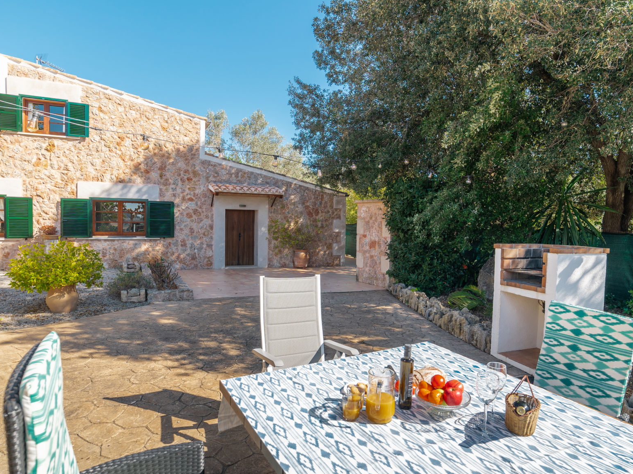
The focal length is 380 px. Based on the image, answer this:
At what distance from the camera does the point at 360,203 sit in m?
8.78

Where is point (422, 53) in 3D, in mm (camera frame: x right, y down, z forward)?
(1576, -2707, 5459)

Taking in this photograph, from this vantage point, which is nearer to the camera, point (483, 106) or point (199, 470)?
point (199, 470)

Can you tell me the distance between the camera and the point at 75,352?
4.18m

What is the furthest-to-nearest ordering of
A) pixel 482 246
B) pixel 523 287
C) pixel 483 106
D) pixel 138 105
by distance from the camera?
1. pixel 138 105
2. pixel 482 246
3. pixel 483 106
4. pixel 523 287

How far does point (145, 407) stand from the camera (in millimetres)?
2990

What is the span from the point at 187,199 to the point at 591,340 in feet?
34.5

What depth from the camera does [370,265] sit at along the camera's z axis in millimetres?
8536

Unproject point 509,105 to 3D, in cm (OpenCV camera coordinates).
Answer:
(262, -178, 491)

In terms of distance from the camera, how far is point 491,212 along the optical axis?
5.96m

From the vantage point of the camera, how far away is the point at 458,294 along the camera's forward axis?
6.14 m

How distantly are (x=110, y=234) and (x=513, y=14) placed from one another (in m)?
10.2

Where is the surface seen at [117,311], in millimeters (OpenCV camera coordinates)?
(-2978, 1129, 5958)

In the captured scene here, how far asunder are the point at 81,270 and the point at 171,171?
5427 millimetres

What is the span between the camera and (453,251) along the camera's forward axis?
263 inches

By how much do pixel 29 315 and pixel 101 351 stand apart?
2.29 m

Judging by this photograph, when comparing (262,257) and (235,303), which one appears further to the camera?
(262,257)

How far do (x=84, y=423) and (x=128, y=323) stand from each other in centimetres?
268

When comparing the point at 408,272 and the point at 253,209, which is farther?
the point at 253,209

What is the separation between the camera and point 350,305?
21.0 ft

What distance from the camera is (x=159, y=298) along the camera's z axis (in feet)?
22.1

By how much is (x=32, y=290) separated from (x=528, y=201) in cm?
750

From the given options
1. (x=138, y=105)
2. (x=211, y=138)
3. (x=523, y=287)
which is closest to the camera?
(x=523, y=287)
